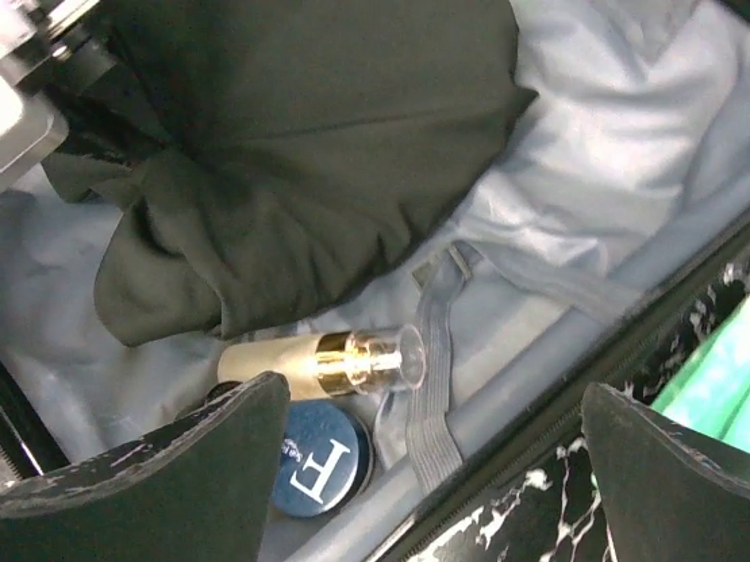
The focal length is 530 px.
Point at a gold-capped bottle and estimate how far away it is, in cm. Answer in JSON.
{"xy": [325, 362], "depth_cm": 28.5}
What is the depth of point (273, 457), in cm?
13.9
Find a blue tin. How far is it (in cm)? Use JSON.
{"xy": [314, 473], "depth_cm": 28.9}
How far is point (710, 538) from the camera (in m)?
0.08
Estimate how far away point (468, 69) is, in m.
0.33
